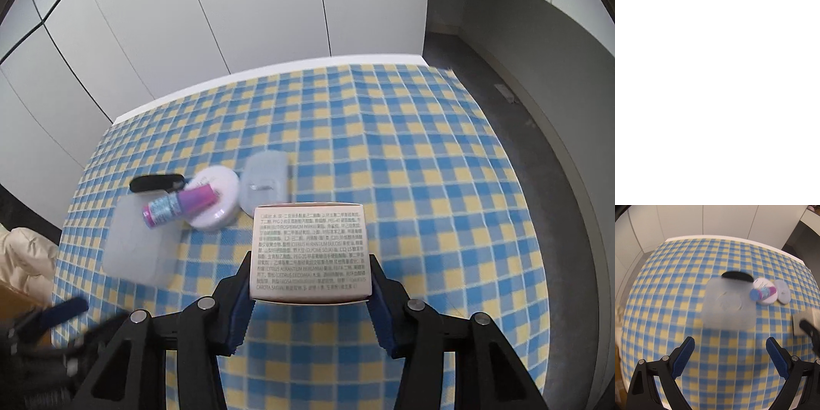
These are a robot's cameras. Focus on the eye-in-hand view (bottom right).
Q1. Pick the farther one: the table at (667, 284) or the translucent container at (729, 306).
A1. table

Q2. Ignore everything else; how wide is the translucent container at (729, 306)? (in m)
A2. 0.080

